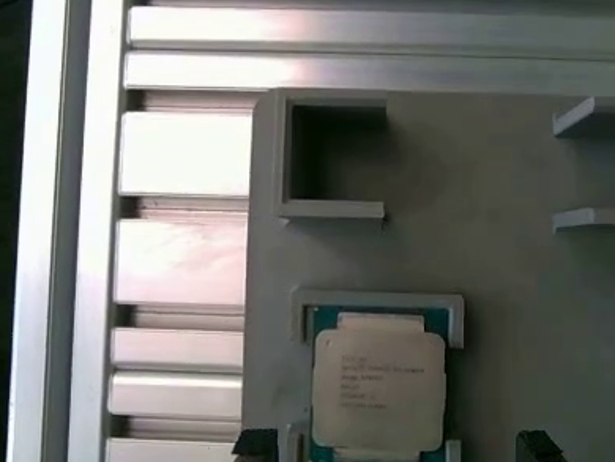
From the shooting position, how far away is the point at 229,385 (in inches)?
9.13

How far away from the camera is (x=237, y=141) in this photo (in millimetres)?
233

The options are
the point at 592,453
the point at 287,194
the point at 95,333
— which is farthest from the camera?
the point at 95,333

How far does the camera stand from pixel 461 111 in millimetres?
218

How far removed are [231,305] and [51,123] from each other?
95 millimetres

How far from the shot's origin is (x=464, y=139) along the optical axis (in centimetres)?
21.8

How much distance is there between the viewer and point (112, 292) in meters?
0.238

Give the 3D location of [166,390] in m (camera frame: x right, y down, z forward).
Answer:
(-0.051, 0.058, 0.235)

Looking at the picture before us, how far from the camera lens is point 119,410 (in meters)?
0.236

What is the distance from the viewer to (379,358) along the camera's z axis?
0.671ft

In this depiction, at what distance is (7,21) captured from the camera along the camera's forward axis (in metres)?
1.141

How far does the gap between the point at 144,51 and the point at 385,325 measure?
135mm

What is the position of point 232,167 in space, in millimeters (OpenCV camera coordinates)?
(-27, -23, 233)

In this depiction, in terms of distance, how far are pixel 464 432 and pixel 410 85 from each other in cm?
12.5

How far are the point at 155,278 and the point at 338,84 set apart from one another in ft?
0.322

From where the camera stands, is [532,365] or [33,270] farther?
[33,270]

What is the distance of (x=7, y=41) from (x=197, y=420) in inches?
43.74

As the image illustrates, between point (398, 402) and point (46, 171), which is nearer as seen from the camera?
point (398, 402)

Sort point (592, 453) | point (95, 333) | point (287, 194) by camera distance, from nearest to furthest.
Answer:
point (287, 194)
point (592, 453)
point (95, 333)

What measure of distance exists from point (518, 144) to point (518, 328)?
65 millimetres

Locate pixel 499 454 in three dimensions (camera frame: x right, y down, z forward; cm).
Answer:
(6.7, 7.8, 21.5)

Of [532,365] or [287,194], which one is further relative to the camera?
[532,365]

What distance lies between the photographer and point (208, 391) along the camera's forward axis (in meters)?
0.233
